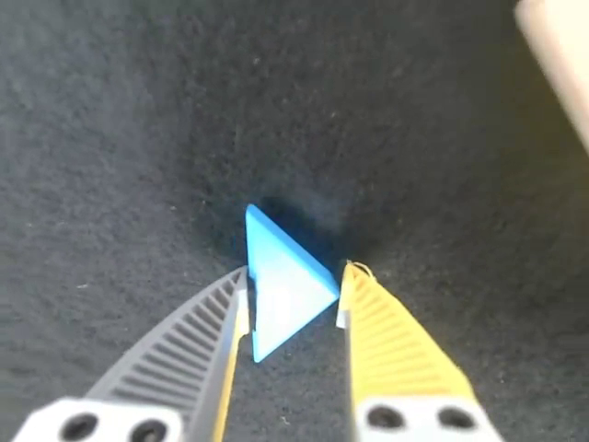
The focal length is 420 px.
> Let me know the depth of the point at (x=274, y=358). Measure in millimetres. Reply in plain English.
133 millimeters from the camera.
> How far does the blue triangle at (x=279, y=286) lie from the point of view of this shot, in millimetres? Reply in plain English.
The blue triangle at (x=279, y=286) sits about 113 millimeters away.
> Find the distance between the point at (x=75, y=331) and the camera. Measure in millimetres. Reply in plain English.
That's 130 millimeters.
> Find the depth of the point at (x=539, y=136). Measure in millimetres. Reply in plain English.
Close to 101 millimeters.
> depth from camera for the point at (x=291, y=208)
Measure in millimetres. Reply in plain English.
Approximately 110 millimeters.
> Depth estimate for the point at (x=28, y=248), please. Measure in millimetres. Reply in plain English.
Depth: 116 millimeters.
